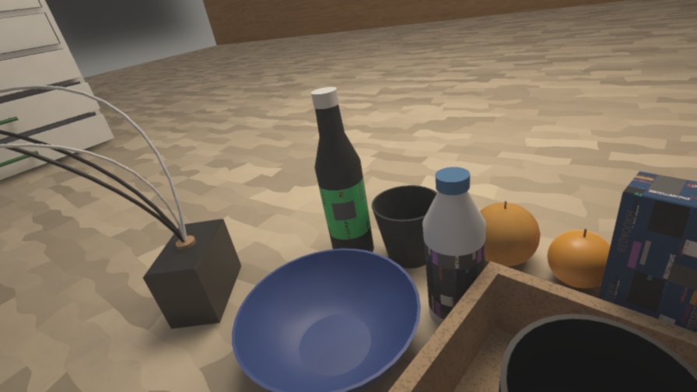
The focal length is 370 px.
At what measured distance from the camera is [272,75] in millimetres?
2027

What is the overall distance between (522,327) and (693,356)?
0.122 metres

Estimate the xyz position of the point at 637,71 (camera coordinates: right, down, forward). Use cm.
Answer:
(82.7, -35.5, 104.9)

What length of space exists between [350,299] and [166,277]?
0.686 feet

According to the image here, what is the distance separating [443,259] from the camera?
0.341 meters

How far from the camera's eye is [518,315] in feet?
1.148

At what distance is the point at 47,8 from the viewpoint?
44.86 inches

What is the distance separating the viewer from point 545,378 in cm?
24.7

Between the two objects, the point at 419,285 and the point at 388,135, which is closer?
the point at 419,285

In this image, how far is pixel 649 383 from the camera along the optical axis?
20.1 cm

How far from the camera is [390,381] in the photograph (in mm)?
347

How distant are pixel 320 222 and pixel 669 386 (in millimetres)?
479

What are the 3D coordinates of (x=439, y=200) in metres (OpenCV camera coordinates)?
(0.083, 0.004, 0.331)

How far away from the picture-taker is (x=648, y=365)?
197 mm

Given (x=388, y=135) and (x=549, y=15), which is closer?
(x=388, y=135)

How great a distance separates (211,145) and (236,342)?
33.38 inches

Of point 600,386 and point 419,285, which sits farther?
point 419,285
